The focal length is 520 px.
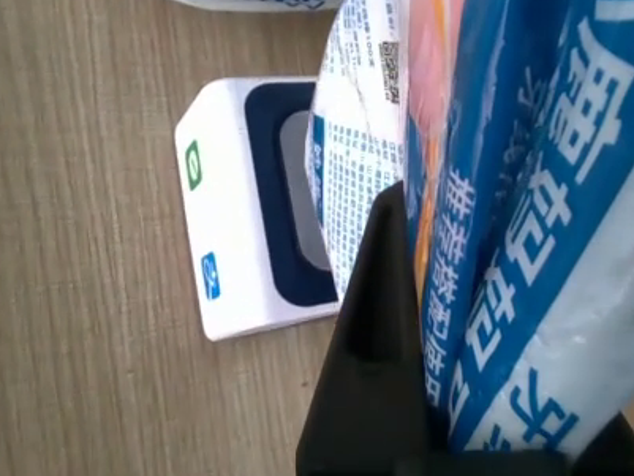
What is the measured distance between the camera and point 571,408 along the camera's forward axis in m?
0.06

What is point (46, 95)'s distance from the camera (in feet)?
0.72

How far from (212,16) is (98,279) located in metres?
0.14

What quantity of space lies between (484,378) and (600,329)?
0.02 metres

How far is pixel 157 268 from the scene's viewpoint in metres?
0.22

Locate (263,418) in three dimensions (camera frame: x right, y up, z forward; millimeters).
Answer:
(-22, -77, 226)

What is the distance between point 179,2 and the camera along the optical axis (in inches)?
9.15

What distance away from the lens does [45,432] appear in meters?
0.20

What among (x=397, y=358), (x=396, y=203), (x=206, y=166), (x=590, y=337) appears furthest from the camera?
(x=206, y=166)

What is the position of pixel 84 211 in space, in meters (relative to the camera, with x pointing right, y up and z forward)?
(-0.090, 0.011, 0.216)

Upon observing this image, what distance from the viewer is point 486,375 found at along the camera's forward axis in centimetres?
6.3

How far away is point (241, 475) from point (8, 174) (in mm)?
148

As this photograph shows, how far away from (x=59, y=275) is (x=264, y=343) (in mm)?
85

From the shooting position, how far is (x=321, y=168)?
0.15m

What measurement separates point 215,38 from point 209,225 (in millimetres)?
106

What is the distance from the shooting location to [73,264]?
0.21 meters

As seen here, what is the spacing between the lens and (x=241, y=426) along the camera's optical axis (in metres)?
0.22

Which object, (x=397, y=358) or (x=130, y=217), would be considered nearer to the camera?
(x=397, y=358)

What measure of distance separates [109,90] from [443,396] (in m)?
0.21

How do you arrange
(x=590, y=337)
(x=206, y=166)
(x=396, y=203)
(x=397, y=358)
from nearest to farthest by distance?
(x=590, y=337) → (x=397, y=358) → (x=396, y=203) → (x=206, y=166)

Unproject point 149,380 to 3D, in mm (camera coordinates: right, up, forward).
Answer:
(-65, -56, 212)

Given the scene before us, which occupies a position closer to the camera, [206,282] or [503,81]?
[503,81]
